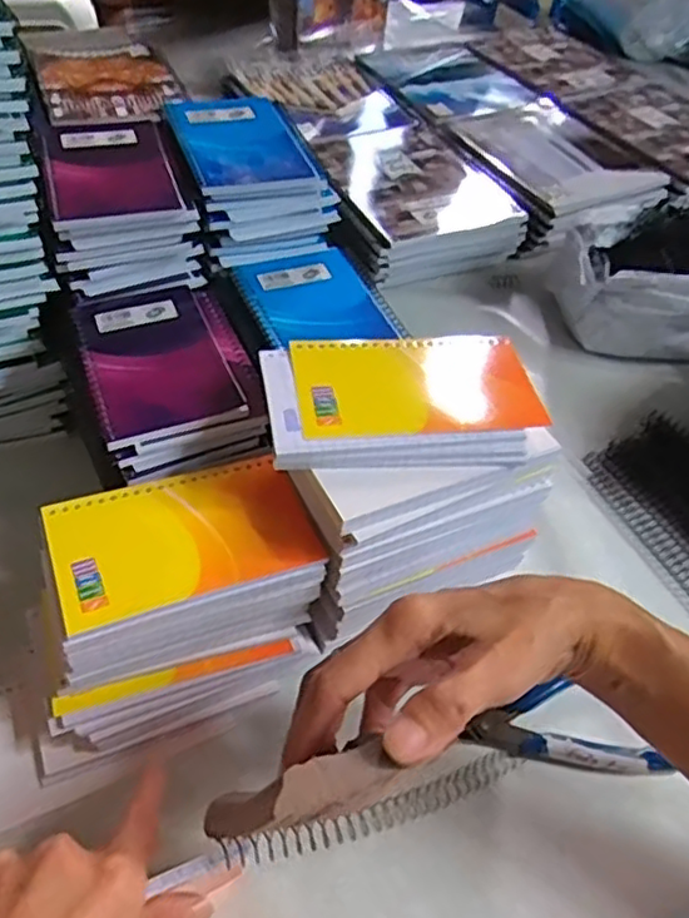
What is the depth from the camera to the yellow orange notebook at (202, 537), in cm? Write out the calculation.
Edge pixels: (52, 573), (307, 513)
Real size parallel to the image plane ~ 13.5 cm
Apparent size = sqrt((307 - 52)**2 + (573 - 513)**2) = 262 px
Focal length ~ 750 px
Distance from the camera = focal length * real size / apparent size = 750 * 13.5 / 262 = 38.6 cm
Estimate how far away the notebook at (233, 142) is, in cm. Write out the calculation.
Edge pixels: (164, 105), (321, 188)
Real size parallel to the image plane ~ 12.7 cm
Apparent size = sqrt((321 - 164)**2 + (188 - 105)**2) = 178 px
Distance from the camera = focal length * real size / apparent size = 750 * 12.7 / 178 = 53.5 cm
